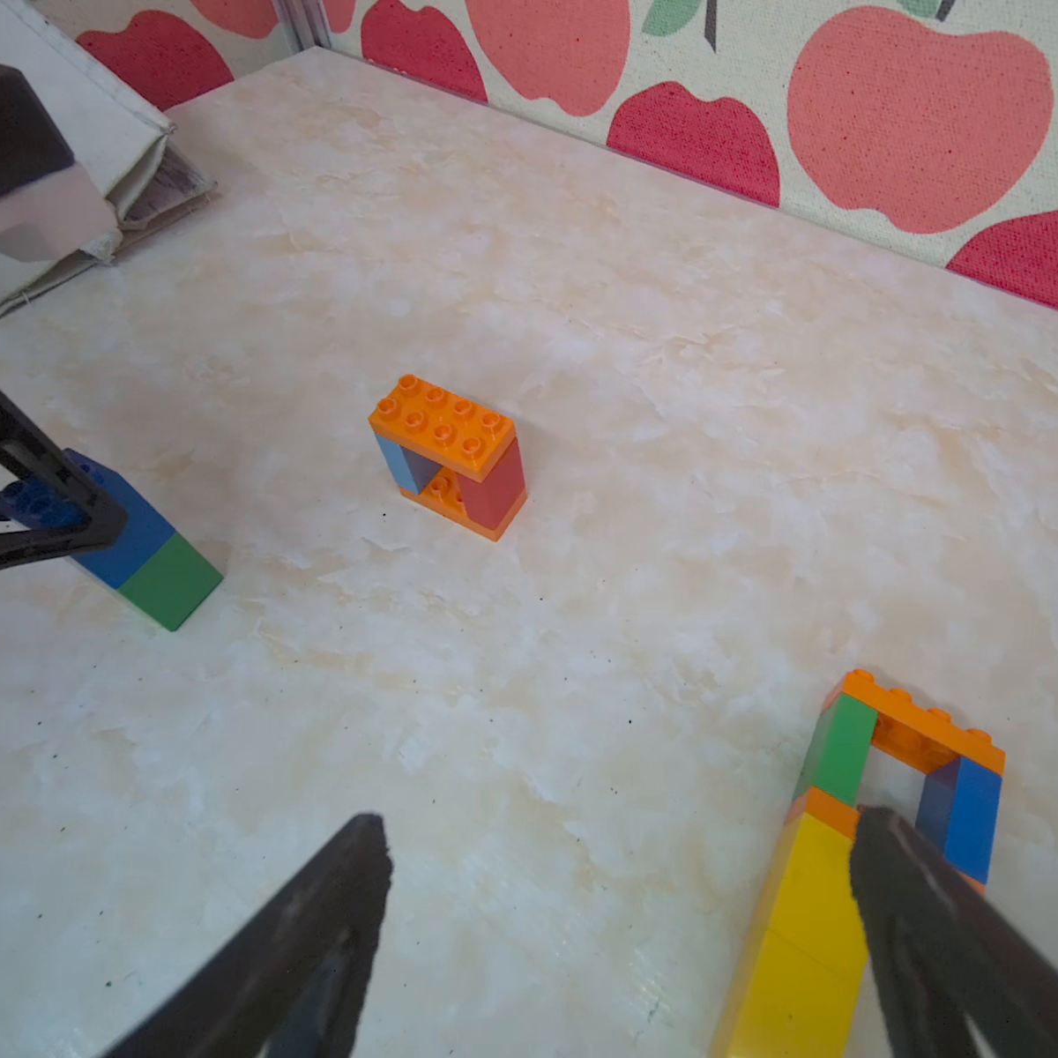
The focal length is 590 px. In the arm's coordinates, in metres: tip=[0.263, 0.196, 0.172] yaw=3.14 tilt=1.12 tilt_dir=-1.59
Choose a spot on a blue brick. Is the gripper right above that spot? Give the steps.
Blue brick: at (132, 532)
Going straight down, the gripper lands at: (605, 933)
Offset right in the picture ~ -0.198 m
Offset up in the picture ~ 0.121 m
Picture right, in the arm's axes = (cos(yaw), sin(yaw)) = (cos(3.14), sin(3.14)) = (-1.000, 0.002)
Picture up, in the arm's axes = (-sin(yaw), cos(yaw)) = (-0.002, -1.000)
Move = offset right * picture right + offset up * picture up = -0.198 * (-1.000, 0.002) + 0.121 * (-0.002, -1.000) = (0.198, -0.121) m
New position = tip + move = (0.263, 0.196) + (0.198, -0.121) = (0.461, 0.075) m
Distance to move = sqrt(0.198**2 + (-0.121)**2) = 0.232 m
Lined up (within 0.02 m)? 0.232 >= 0.02, so no
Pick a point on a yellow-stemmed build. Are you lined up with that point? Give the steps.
Yellow-stemmed build: at (808, 917)
Going straight down, the gripper lands at: (605, 933)
Offset right in the picture ~ 0.069 m
Offset up in the picture ~ 0.004 m
Picture right, in the arm's axes = (cos(yaw), sin(yaw)) = (cos(3.14), sin(3.14)) = (-1.000, 0.002)
Picture up, in the arm's axes = (-sin(yaw), cos(yaw)) = (-0.002, -1.000)
Move = offset right * picture right + offset up * picture up = 0.069 * (-1.000, 0.002) + 0.004 * (-0.002, -1.000) = (-0.069, -0.004) m
New position = tip + move = (0.263, 0.196) + (-0.069, -0.004) = (0.194, 0.192) m
Distance to move = sqrt((-0.069)**2 + (-0.004)**2) = 0.069 m
Lined up (within 0.02 m)? 0.069 >= 0.02, so no
